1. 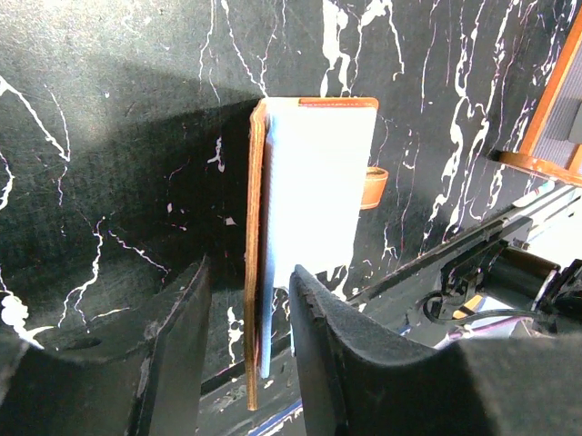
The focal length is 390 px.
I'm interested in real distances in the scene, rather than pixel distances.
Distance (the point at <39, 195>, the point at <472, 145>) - 32.5 centimetres
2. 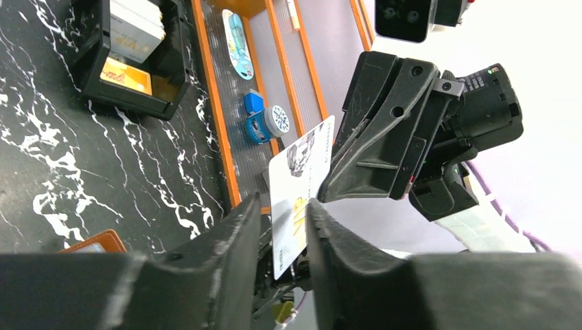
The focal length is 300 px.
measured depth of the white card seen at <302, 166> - 15.3 centimetres
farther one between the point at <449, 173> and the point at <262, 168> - the point at <262, 168>
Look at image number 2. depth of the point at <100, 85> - 34.5 centimetres
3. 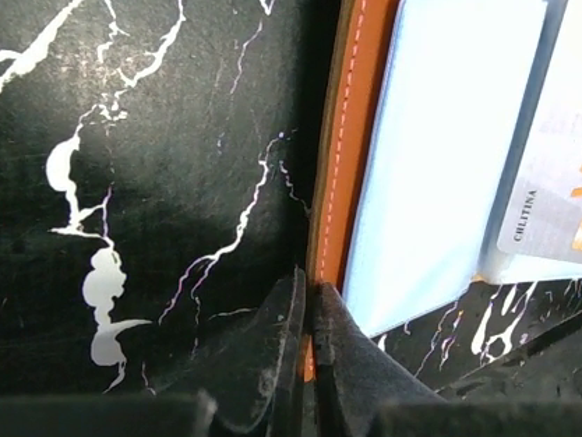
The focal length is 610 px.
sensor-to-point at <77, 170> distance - 10.6 centimetres
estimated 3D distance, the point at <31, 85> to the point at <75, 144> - 1.2 centimetres
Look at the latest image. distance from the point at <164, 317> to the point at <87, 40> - 6.2 centimetres
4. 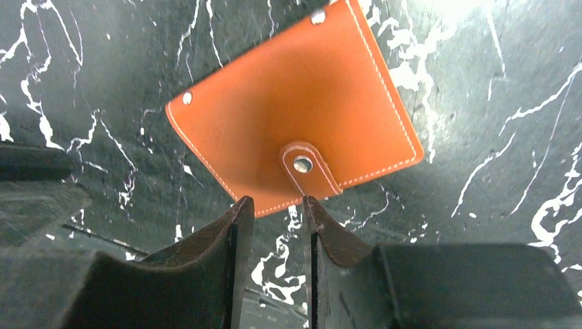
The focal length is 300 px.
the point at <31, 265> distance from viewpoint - 3.2 centimetres
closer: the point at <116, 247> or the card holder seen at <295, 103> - the card holder seen at <295, 103>
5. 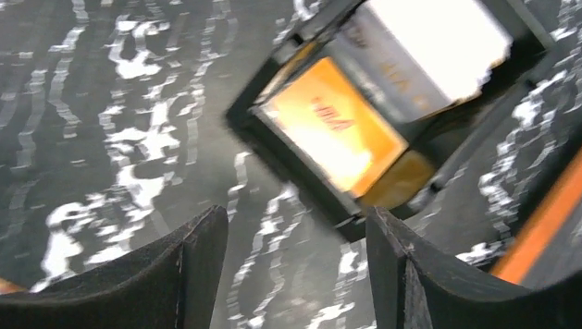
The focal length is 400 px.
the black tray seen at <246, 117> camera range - 25.9 centimetres
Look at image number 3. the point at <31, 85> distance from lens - 9.5 centimetres
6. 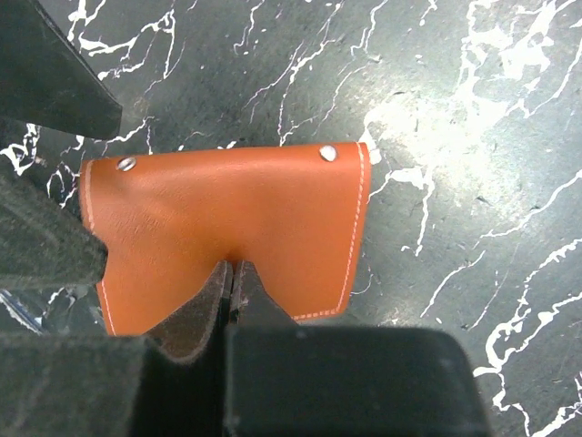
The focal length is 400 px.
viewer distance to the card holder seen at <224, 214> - 14.2 centimetres
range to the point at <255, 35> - 23.9 centimetres
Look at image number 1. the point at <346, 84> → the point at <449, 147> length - 14.0 centimetres
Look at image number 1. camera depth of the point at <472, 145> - 34.3 centimetres
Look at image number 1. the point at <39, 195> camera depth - 12.8 centimetres
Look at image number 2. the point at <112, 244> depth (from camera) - 29.0 centimetres
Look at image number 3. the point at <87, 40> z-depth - 9.7 centimetres
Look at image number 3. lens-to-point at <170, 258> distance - 12.7 centimetres
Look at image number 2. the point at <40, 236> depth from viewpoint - 29.1 centimetres
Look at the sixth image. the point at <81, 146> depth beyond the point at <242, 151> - 12.5 centimetres
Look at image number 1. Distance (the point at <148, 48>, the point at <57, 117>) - 4.0 centimetres
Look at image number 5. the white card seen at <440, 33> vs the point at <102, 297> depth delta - 18.4 centimetres
